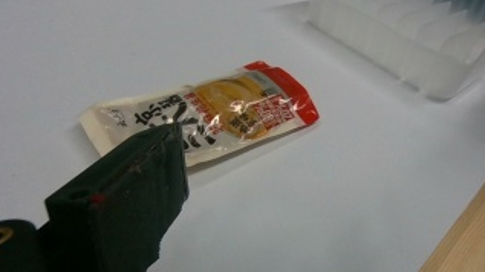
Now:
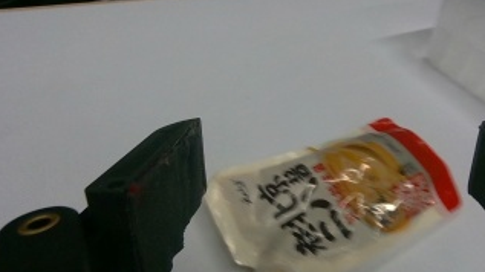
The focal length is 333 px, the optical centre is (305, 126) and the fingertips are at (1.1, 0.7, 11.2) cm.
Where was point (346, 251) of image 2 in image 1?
[210, 154]
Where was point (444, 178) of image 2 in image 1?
[302, 98]
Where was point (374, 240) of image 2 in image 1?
[234, 145]
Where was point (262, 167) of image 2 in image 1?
[140, 101]
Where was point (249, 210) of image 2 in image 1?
[123, 130]
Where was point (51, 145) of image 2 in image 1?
out of view
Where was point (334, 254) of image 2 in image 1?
[198, 155]
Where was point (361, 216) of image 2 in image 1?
[225, 128]
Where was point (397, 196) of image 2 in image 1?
[257, 112]
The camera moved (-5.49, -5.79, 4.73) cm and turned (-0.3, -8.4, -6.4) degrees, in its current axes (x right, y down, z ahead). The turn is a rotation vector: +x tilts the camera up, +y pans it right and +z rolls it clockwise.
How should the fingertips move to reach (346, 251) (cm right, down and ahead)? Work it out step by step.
Same point in image 1: (210, 154)
Lens distortion: small
With the camera's turn undone = (210, 154) rotated by (0.3, 8.4, 6.4) degrees = (259, 144)
Parallax in y = 144 - 251 = -107 px
Pixels from centre = 144 - 126 = 18 px
Depth = (focal length * move down - pixels from centre * move ahead) / parallax = (333 * (-5.79) - 18 * 4.73) / (-107) = (-1928.07 - 85.14) / (-107) = -2013.21 / (-107) = 18.8 cm
Right of the camera = (x - centre x) * depth / focal length = (346 - 305) * 18.8 / 333 = 2.3 cm
Down from the camera = (y - centre y) * depth / focal length = (251 - 126) * 18.8 / 333 = 7.1 cm
Offset = (right, down, depth) - fingertips = (2.3, 7.1, 18.8) - (1.1, 0.7, 11.2) = (1.2, 6.4, 7.6) cm
Is that point where the fingertips would close? no
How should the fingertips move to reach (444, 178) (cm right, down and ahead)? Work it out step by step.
Same point in image 1: (302, 98)
Lens distortion: small
With the camera's turn undone = (302, 98) rotated by (0.3, 8.4, 6.4) degrees = (354, 99)
Parallax in x = 354 - 444 = -90 px
Pixels from centre = 354 - 305 = 49 px
Depth = (focal length * move right - pixels from centre * move ahead) / parallax = (333 * (-5.49) - 49 * 4.73) / (-90) = (-1828.17 - 231.77) / (-90) = -2059.94 / (-90) = 22.9 cm
Right of the camera = (x - centre x) * depth / focal length = (444 - 305) * 22.9 / 333 = 9.6 cm
Down from the camera = (y - centre y) * depth / focal length = (178 - 126) * 22.9 / 333 = 3.6 cm
Offset = (right, down, depth) - fingertips = (9.6, 3.6, 22.9) - (1.1, 0.7, 11.2) = (8.5, 2.9, 11.7) cm
Is that point where the fingertips would close? no
